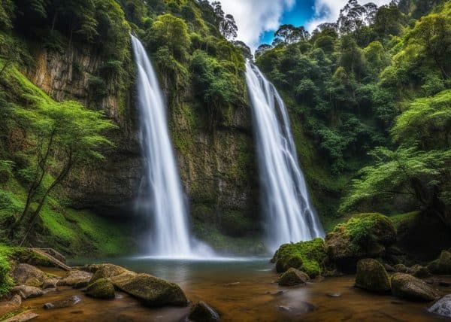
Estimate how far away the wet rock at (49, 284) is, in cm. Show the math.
Edge pixels: (42, 284), (58, 282)
Physical size ≈ 35.1 cm
Apparent size = √((58 - 42)² + (284 - 282)²) = 16 px
Focal length ≈ 310 px
Distance = focal length × physical size / apparent size = 310 × 35.1 / 16 = 680.1 cm
